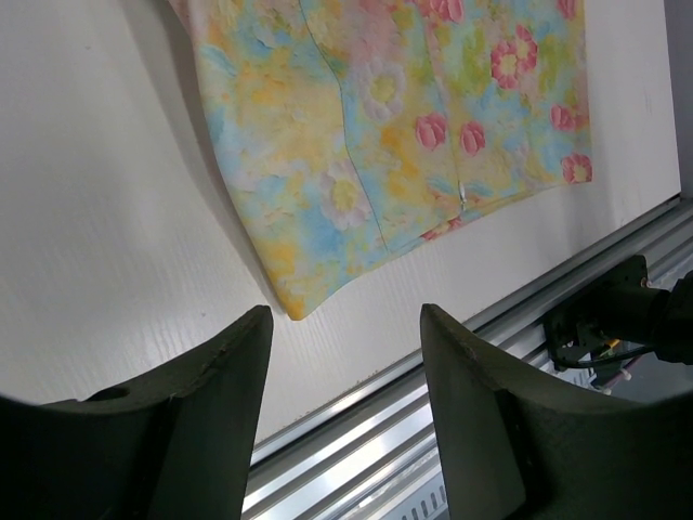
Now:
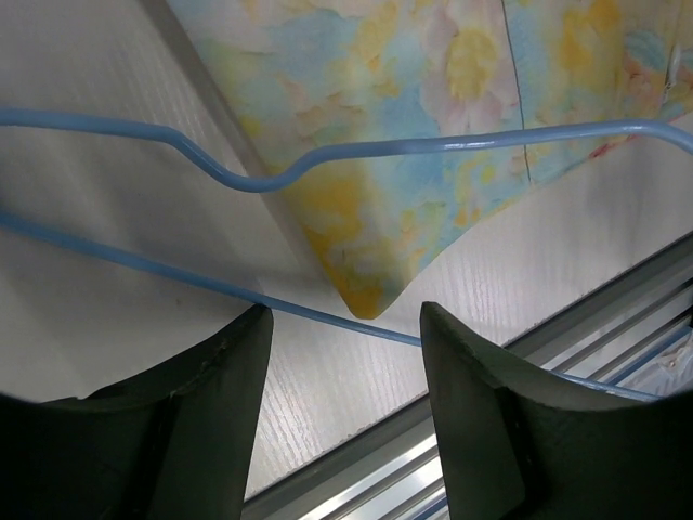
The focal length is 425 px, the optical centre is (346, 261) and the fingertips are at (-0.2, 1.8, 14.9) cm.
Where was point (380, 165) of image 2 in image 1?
[304, 239]
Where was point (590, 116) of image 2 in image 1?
[414, 217]
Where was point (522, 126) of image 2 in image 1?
[376, 222]
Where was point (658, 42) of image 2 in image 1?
[446, 181]
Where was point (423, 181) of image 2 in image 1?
[326, 249]
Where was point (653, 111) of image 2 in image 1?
[455, 214]
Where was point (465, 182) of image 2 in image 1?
[351, 251]
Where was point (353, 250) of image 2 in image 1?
[290, 280]
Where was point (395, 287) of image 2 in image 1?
[313, 304]
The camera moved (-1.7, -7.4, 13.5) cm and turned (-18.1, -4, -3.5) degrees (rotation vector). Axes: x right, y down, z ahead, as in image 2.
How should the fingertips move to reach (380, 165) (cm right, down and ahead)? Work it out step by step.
In image 1: (304, 239)
Lens distortion: small
Corrected for the turn = (304, 239) rotated by (18.1, 4, 3.5) degrees = (338, 96)
Parallax in y = 96 - 165 = -69 px
Pixels from centre = 96 - 261 = -165 px
Depth = (focal length * move down - pixels from centre * move ahead) / parallax = (425 * (-7.4) - (-165) * 13.5) / (-69) = (-3145 - (-2227.5)) / (-69) = -917.5 / (-69) = 13.3 cm
Right of the camera = (x - centre x) * depth / focal length = (380 - 346) * 13.3 / 425 = 1.1 cm
Down from the camera = (y - centre y) * depth / focal length = (165 - 261) * 13.3 / 425 = -3.0 cm
From the fingertips = (right, down, depth) - fingertips = (1.1, -3.0, 13.3) - (-0.2, 1.8, 14.9) = (1.3, -4.8, -1.6) cm
Between the fingers? no
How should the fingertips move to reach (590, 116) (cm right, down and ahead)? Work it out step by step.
In image 1: (414, 217)
Lens distortion: small
Corrected for the turn = (414, 217) rotated by (18.1, 4, 3.5) degrees = (460, 76)
Parallax in x = 460 - 590 = -130 px
Pixels from centre = 460 - 346 = 114 px
Depth = (focal length * move right - pixels from centre * move ahead) / parallax = (425 * (-1.7) - 114 * 13.5) / (-130) = (-722.5 - 1539) / (-130) = -2261.5 / (-130) = 17.4 cm
Right of the camera = (x - centre x) * depth / focal length = (590 - 346) * 17.4 / 425 = 10.0 cm
Down from the camera = (y - centre y) * depth / focal length = (116 - 261) * 17.4 / 425 = -5.9 cm
From the fingertips = (right, down, depth) - fingertips = (10.0, -5.9, 17.4) - (-0.2, 1.8, 14.9) = (10.2, -7.7, 2.5) cm
Between the fingers? no
